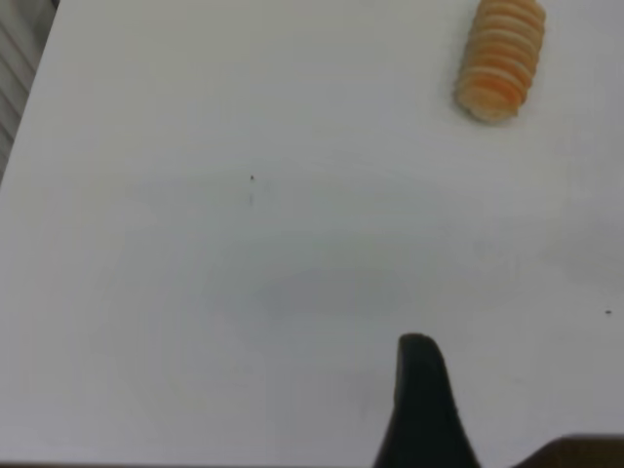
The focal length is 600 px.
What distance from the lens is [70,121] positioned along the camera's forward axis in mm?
545

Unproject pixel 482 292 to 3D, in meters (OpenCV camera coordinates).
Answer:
(0.125, 0.040, 0.460)

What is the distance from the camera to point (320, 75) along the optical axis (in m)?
0.562

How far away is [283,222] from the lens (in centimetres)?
49.3

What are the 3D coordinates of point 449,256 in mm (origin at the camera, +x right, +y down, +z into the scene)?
(104, 12, 474)

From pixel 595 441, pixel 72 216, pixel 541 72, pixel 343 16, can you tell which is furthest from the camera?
pixel 343 16

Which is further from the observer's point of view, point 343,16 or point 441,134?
point 343,16

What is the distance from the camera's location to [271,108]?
1.790ft

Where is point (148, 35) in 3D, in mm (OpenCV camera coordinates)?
(-166, -202, 589)

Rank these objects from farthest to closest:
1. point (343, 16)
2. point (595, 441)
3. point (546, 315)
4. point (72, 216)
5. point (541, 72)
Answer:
point (343, 16) > point (541, 72) > point (72, 216) > point (546, 315) > point (595, 441)

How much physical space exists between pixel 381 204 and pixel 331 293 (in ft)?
0.297

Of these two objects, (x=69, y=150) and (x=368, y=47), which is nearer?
(x=69, y=150)

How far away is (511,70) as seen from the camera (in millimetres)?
504

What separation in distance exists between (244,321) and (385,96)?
0.246m

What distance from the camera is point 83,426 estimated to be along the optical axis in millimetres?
424

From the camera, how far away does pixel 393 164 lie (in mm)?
515

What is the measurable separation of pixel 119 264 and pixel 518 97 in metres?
0.357

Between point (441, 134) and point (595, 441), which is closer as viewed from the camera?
point (595, 441)

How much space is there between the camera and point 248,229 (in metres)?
0.491

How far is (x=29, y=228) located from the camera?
498 millimetres

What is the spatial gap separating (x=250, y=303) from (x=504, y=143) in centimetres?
25.9

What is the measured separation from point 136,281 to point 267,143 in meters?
0.163

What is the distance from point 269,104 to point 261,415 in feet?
0.913
